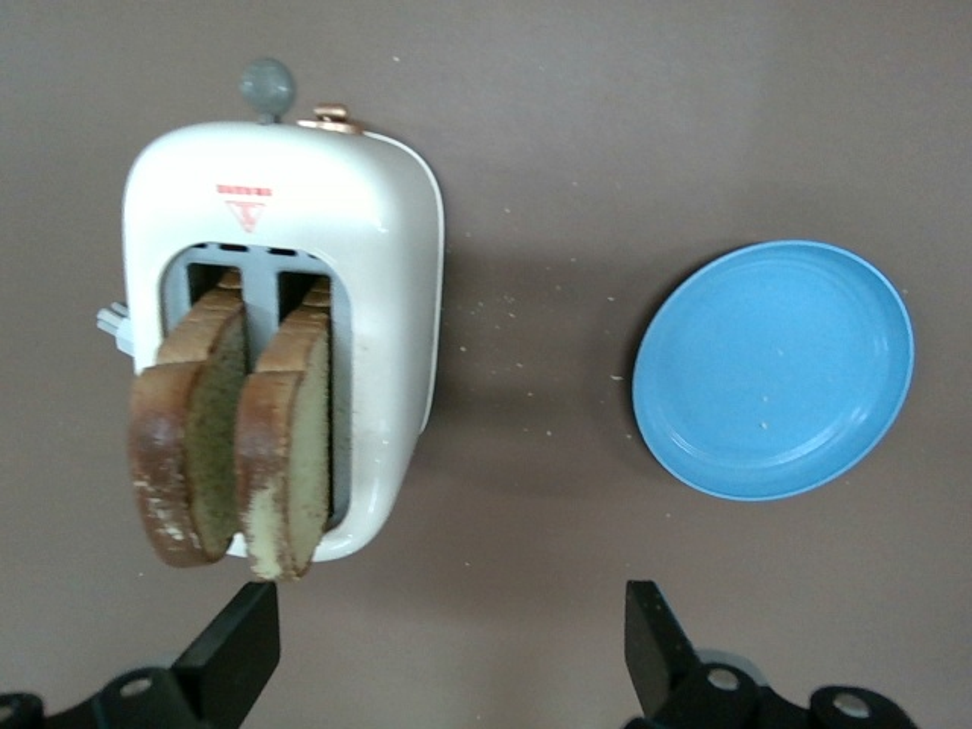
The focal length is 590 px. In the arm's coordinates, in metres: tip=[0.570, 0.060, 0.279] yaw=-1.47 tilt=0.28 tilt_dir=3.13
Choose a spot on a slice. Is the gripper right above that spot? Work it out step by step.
Slice: pixel (184, 398)
Spot straight below the gripper: (488, 314)
Error right in the image ≈ -0.105 m
Error up in the image ≈ 0.031 m, after correcting for the viewing angle (in raw pixels, the point is below the landing spot)
Image right, in the arm's axes = (cos(yaw), sin(yaw)) = (cos(-1.47), sin(-1.47)) = (0.101, -0.995)
Image up, in the arm's axes = (-sin(yaw), cos(yaw)) = (0.995, 0.101)
Move = error right × image right + error up × image up = -0.105 × (0.101, -0.995) + 0.031 × (0.995, 0.101) = (0.020, 0.108) m
Target = tip + move = (0.570, 0.060) + (0.020, 0.108) = (0.590, 0.168) m
Distance to move = √(0.020² + 0.108²) = 0.110 m
Lined up (within 0.02 m)? 0.110 ≥ 0.02, so no
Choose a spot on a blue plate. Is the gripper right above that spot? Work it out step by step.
Blue plate: pixel (775, 365)
Spot straight below the gripper: (488, 314)
Error right in the image ≈ 0.213 m
Error up in the image ≈ -0.040 m
Image right, in the arm's axes = (cos(yaw), sin(yaw)) = (cos(-1.47), sin(-1.47)) = (0.101, -0.995)
Image up, in the arm's axes = (-sin(yaw), cos(yaw)) = (0.995, 0.101)
Move = error right × image right + error up × image up = 0.213 × (0.101, -0.995) + (-0.040) × (0.995, 0.101) = (-0.018, -0.216) m
Target = tip + move = (0.570, 0.060) + (-0.018, -0.216) = (0.552, -0.156) m
Distance to move = √((-0.018)² + (-0.216)²) = 0.217 m
Lined up (within 0.02 m)? 0.217 ≥ 0.02, so no
